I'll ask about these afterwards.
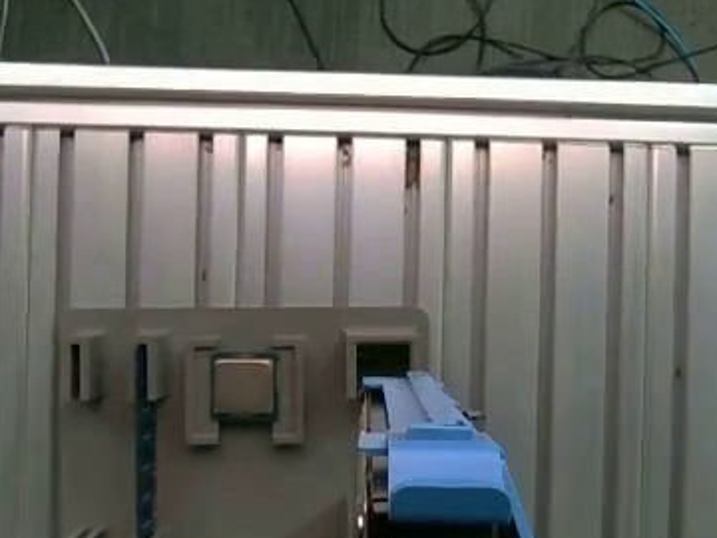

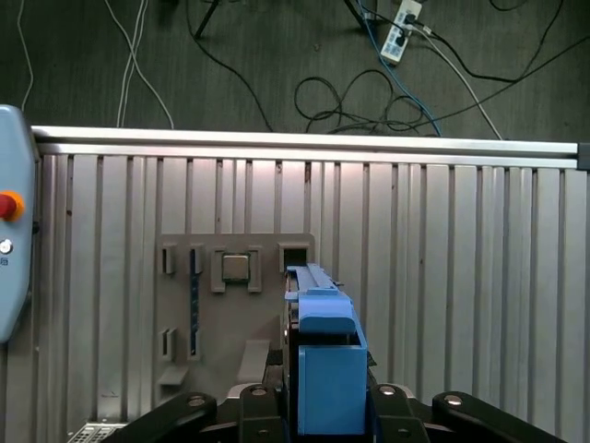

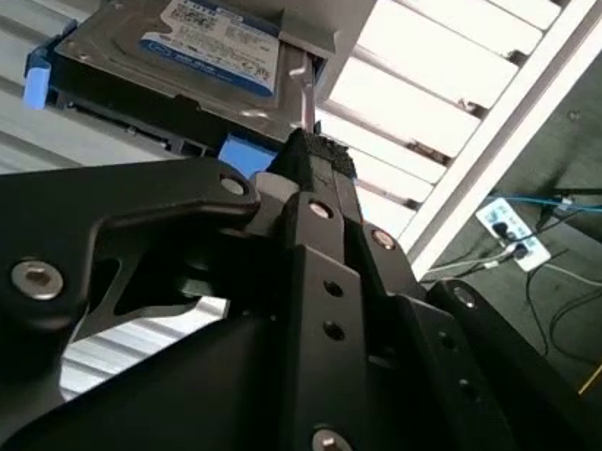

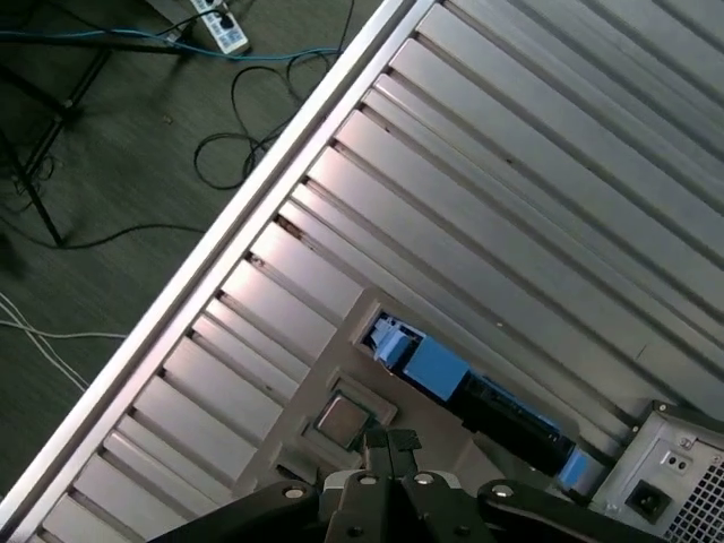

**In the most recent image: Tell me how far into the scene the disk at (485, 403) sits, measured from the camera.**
Approx. 222 mm.

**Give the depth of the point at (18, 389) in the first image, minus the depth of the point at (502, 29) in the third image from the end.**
-928 mm.

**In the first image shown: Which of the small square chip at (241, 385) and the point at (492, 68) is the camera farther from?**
The point at (492, 68).

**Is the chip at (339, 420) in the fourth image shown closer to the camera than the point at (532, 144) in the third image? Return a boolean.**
True

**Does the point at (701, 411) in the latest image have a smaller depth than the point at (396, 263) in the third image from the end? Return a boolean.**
True

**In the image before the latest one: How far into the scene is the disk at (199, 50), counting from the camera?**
Approx. 251 mm.

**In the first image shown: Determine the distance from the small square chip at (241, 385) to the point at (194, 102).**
Approx. 166 mm.

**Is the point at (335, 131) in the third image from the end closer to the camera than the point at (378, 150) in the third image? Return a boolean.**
False

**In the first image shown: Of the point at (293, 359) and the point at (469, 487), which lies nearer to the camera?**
The point at (469, 487).

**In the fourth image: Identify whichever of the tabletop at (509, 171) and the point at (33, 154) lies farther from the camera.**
The point at (33, 154).

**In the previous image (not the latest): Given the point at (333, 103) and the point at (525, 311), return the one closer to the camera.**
The point at (333, 103).

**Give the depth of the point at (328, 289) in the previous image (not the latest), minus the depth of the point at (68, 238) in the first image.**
-365 mm.

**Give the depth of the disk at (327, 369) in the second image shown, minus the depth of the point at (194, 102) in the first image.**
-350 mm.

